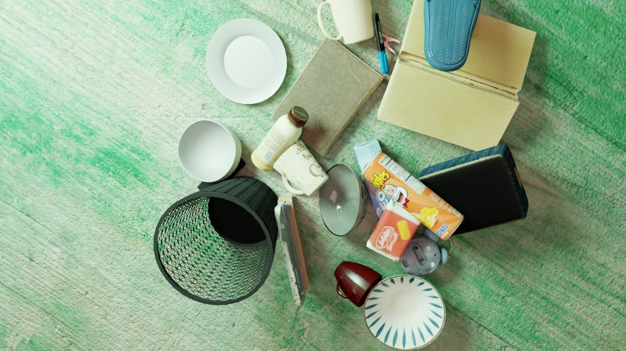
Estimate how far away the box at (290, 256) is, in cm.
107.4
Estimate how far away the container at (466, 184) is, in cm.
101.7
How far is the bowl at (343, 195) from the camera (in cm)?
106.6
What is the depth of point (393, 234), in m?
1.024
